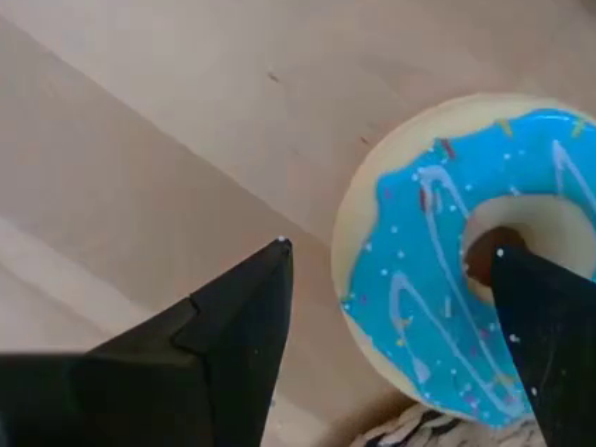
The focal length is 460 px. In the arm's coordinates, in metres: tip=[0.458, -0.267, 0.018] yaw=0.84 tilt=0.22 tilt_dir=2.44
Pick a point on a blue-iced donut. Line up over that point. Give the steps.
Blue-iced donut: pixel (430, 243)
Where the gripper would land: (399, 268)
Gap right in the image ≈ 0.007 m
Gap up in the image ≈ 0.007 m
Image right, in the arm's axes = (cos(yaw), sin(yaw)) = (cos(0.84), sin(0.84)) = (0.667, 0.745)
Image up, in the arm's axes = (-sin(yaw), cos(yaw)) = (-0.745, 0.667)
Move = gap right · image right + gap up · image up = 0.007 · (0.667, 0.745) + 0.007 · (-0.745, 0.667) = (-0.001, 0.010) m
New position = tip + move = (0.458, -0.267) + (-0.001, 0.010) = (0.457, -0.257) m
Distance to move = √((-0.001)² + 0.010²) = 0.010 m
Already lined up (within 0.02 m)? 0.010 < 0.02, so yes
